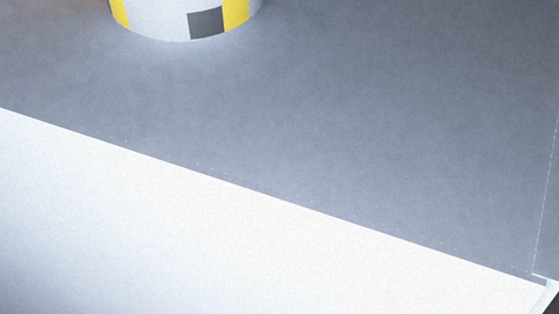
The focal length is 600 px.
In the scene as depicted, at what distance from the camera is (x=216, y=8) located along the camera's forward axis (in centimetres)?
28.7

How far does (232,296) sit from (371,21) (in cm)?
16.5

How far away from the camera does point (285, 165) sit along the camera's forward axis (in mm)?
250

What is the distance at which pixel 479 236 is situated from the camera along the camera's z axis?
227 millimetres

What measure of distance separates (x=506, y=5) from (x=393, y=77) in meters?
0.087

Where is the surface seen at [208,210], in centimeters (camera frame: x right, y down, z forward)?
(-3.2, 2.4, 26.8)

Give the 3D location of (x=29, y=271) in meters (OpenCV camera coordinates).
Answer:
(-0.184, 0.084, 0.440)

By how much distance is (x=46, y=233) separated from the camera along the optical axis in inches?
14.49

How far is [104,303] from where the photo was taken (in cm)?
42.5

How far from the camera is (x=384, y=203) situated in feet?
0.778

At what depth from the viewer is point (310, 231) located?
0.247 metres

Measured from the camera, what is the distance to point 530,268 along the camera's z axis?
21.8cm

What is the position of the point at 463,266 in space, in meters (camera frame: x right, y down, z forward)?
(0.068, 0.041, 0.223)

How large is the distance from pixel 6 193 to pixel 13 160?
0.046 metres

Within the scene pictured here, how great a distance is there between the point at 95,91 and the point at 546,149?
203 mm

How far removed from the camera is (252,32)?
0.307 meters
